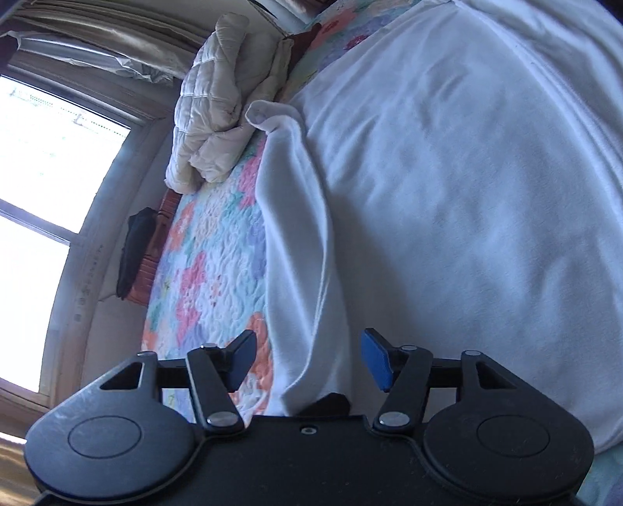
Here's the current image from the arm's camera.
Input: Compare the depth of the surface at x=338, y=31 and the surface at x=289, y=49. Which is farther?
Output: The surface at x=289, y=49
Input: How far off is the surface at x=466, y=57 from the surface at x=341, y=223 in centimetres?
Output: ~20.5 centimetres
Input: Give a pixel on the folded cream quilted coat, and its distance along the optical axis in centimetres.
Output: x=218, y=105, 45.0 centimetres
